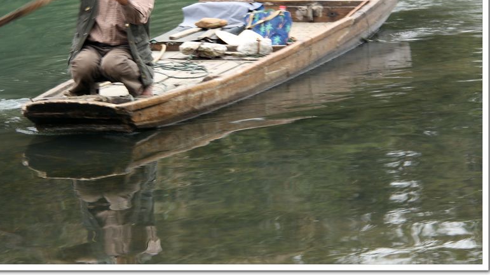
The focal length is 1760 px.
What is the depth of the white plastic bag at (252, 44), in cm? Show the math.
Edges: (236, 47), (272, 47)
Physical size ≈ 29.5 cm
Size in pixels = 272 − 236 = 36 px
Distance from the camera = focal length × physical size / size in pixels = 1760 × 29.5 / 36 = 1442.2 cm
